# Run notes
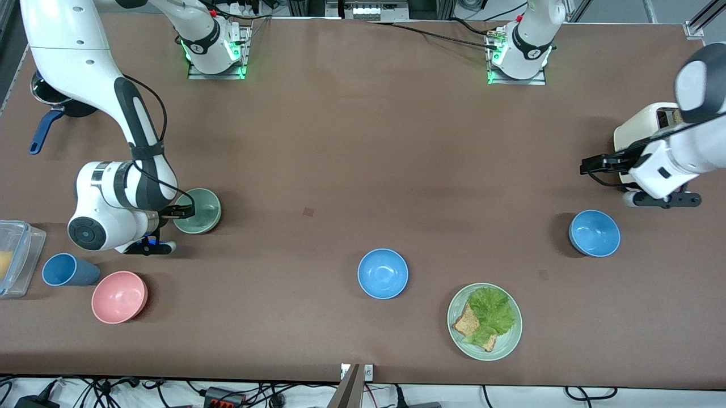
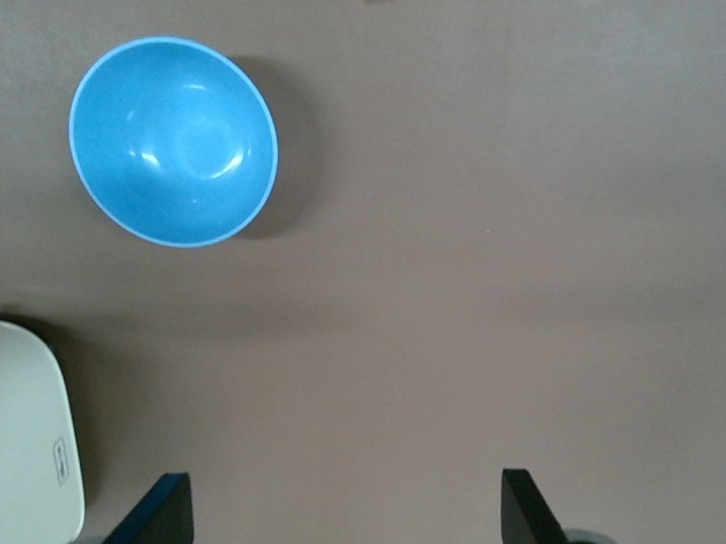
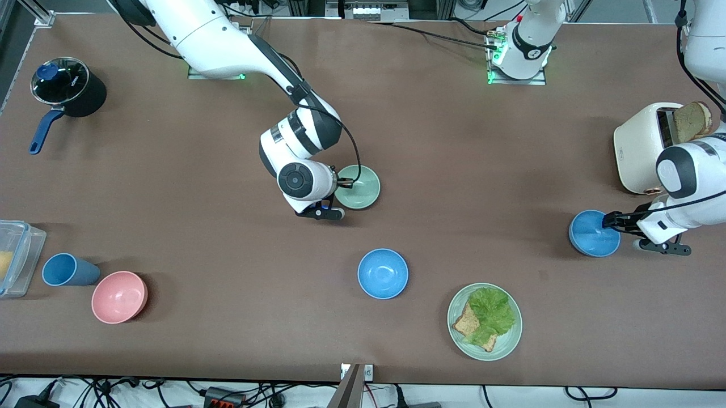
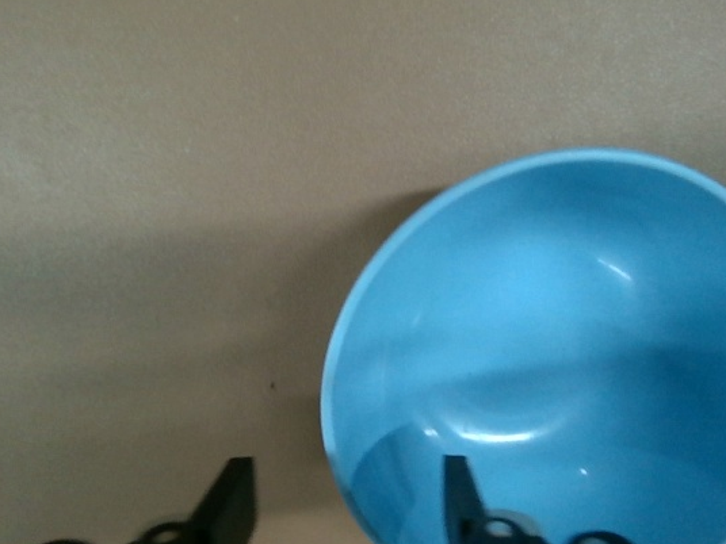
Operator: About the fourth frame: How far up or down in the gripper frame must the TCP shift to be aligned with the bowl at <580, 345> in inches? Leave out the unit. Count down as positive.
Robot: -1.5
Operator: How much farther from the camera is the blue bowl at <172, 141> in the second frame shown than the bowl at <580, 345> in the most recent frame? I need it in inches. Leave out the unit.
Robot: 8.1
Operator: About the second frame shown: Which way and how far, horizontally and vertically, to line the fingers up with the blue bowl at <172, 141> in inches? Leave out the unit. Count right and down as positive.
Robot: -5.7, -5.8
